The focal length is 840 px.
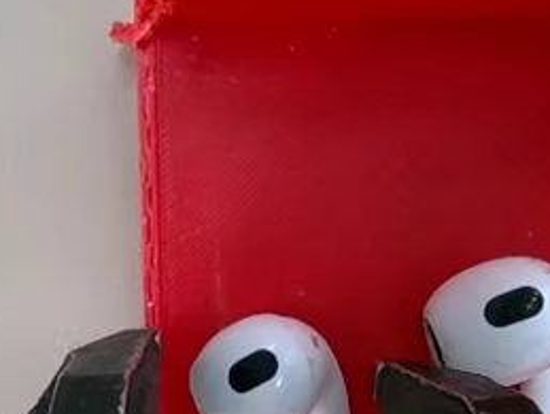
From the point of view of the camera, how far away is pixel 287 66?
106 millimetres

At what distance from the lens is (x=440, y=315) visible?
0.099m

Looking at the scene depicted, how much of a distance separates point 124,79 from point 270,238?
0.088 feet

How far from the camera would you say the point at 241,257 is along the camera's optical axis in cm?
10.5

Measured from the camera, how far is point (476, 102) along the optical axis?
10.7 centimetres

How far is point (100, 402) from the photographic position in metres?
0.073

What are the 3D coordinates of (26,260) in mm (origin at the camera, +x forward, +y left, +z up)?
(105, 31, -7)

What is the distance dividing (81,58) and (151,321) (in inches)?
1.33

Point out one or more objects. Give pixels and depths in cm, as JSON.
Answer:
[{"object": "earbud", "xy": [275, 412], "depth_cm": 9.3}]

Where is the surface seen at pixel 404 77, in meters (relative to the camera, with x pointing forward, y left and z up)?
(0.106, -0.016, 0.015)

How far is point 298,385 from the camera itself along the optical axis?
0.094 meters

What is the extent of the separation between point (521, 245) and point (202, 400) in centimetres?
4.4

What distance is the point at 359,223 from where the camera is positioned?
0.347ft

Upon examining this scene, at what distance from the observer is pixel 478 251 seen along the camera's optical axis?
10.7 cm

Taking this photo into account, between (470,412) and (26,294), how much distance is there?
0.186ft
